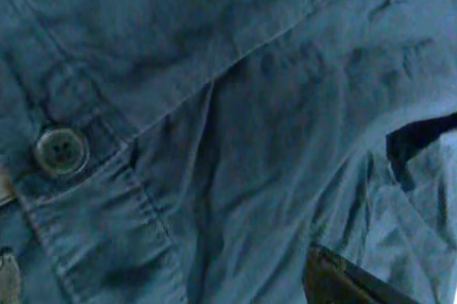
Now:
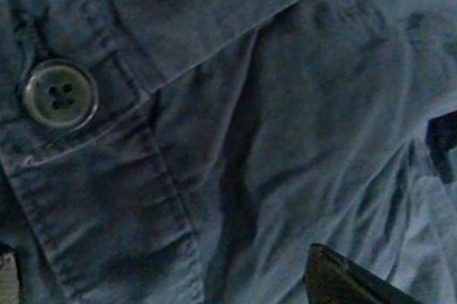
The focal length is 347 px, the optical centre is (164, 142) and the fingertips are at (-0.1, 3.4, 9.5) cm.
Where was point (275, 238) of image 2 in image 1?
[241, 247]
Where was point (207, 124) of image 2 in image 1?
[177, 162]
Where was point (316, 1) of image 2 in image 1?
[264, 52]
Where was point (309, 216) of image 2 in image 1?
[267, 227]
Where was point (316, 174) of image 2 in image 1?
[270, 193]
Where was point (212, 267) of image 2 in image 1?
[192, 274]
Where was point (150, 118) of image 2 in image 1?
[131, 160]
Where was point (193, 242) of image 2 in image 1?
[172, 254]
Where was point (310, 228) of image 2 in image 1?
[269, 237]
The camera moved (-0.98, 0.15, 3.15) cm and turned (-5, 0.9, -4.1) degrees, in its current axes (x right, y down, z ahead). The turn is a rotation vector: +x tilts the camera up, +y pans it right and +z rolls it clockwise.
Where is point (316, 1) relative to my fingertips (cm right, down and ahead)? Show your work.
Same point in image 1: (264, 52)
Lens distortion: small
Corrected for the turn = (264, 52) rotated by (5, -0.9, 4.1) degrees = (268, 27)
Parallax in x = 268 - 316 = -48 px
Pixels from centre = 268 - 164 = 104 px
Depth = (focal length * move right - pixels from centre * move ahead) / parallax = (347 * (-0.98) - 104 * 3.15) / (-48) = (-340.06 - 327.6) / (-48) = -667.66 / (-48) = 13.9 cm
Right of the camera = (x - centre x) * depth / focal length = (316 - 164) * 13.9 / 347 = 6.1 cm
Down from the camera = (y - centre y) * depth / focal length = (1 - 142) * 13.9 / 347 = -5.6 cm
From the fingertips = (right, down, depth) - fingertips = (6.1, -5.6, 13.9) - (-0.1, 3.4, 9.5) = (6.2, -9.0, 4.4) cm
If I closed now, would that point be between the fingertips? no
